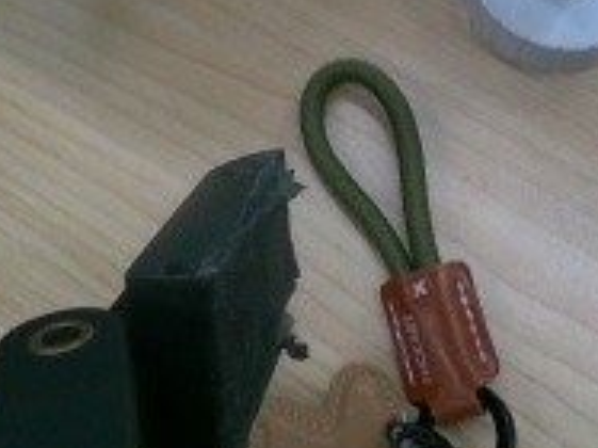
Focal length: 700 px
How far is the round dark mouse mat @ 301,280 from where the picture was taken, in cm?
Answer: Round dark mouse mat not visible.
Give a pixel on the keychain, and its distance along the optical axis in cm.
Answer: 439,334, 18 centimetres
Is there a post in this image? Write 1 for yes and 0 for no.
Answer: 0
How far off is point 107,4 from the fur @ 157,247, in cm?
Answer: Not in the image.
